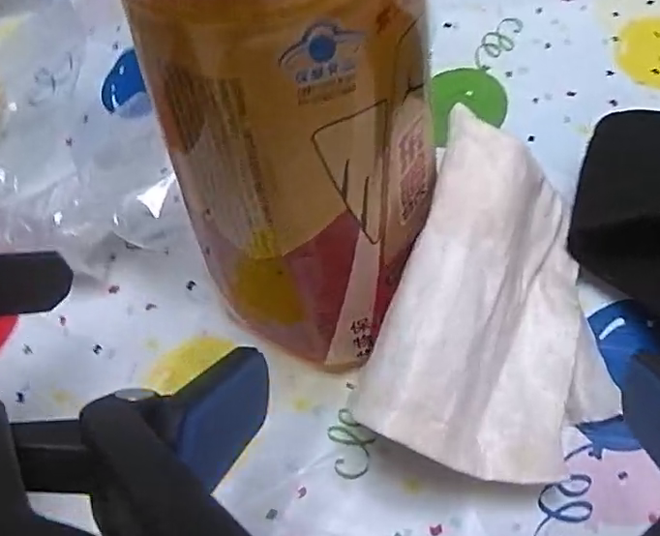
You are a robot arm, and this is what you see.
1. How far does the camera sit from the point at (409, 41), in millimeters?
145 mm
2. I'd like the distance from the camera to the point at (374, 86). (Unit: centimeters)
14.3 cm
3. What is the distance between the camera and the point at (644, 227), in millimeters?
215 mm
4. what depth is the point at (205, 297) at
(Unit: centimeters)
25.4 cm
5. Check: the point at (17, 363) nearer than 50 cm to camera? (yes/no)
Yes
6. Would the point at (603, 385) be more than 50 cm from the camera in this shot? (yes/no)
No
